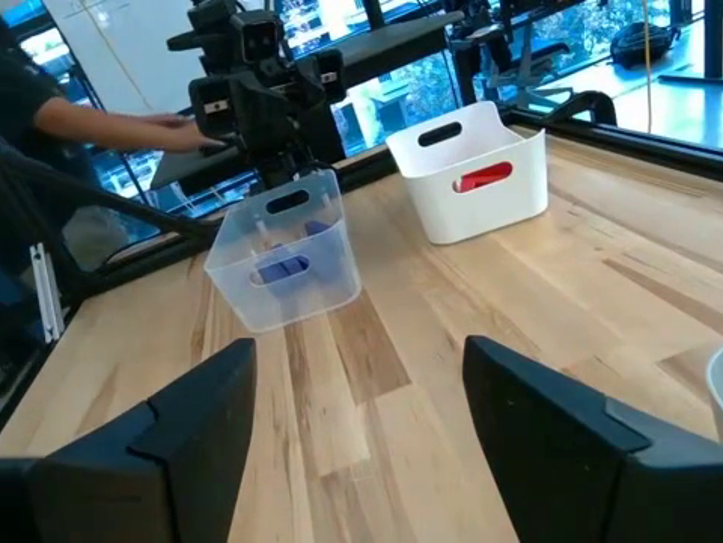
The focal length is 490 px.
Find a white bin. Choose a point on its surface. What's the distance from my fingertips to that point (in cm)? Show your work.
Where the fingertips would meet: at (367, 356), depth: about 10.9 cm
White bin: at (472, 166), depth: about 45.6 cm
Forward = object depth - fingertip depth = 45.6 - 10.9 = 34.7 cm
Right of the fingertips: about 13.1 cm
Down from the fingertips: about -11.8 cm
Distance = sqrt(forward^2 + right^2 + down^2) = sqrt(34.7^2 + 13.1^2 + (-11.8)^2) = 38.9 cm
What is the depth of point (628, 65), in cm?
332.5
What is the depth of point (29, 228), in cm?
70.9
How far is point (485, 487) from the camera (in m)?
0.263
